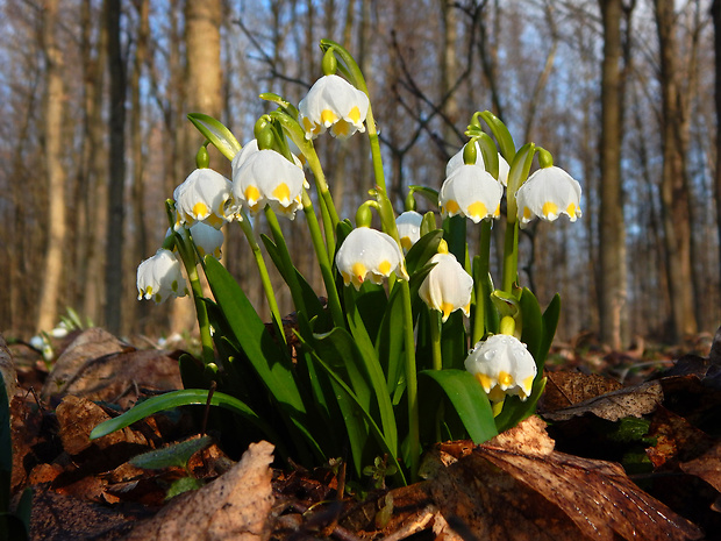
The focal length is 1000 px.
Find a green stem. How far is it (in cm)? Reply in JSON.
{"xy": [411, 385], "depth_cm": 33.4}
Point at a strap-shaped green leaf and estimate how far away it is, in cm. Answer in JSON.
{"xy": [466, 401], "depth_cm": 31.7}
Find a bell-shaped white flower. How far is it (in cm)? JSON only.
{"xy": [269, 183], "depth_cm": 32.3}
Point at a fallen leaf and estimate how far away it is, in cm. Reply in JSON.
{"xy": [615, 404], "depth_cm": 36.0}
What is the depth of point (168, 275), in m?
0.370
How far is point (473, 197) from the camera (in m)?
0.329
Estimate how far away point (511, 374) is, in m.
0.327
